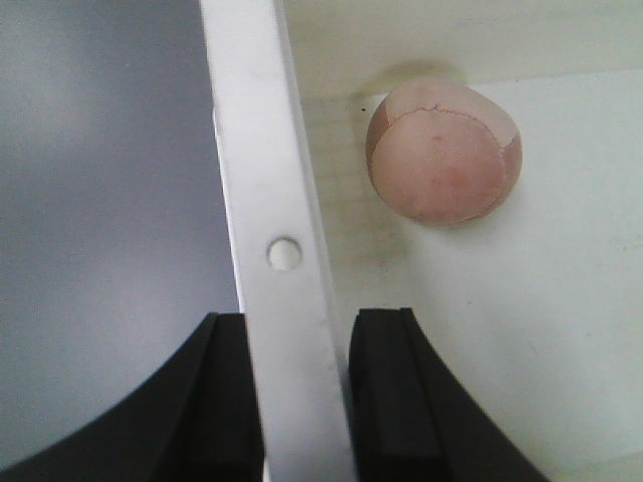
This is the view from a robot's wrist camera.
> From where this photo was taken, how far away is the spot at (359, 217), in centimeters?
roughly 31.5 centimeters
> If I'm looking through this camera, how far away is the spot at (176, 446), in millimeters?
roughly 68 millimeters
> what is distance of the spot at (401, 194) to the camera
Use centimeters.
roughly 27.1 centimeters
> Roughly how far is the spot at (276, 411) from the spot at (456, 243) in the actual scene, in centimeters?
roughly 25.6 centimeters
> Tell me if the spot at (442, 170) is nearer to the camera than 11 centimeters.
no
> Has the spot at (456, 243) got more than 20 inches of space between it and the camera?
no
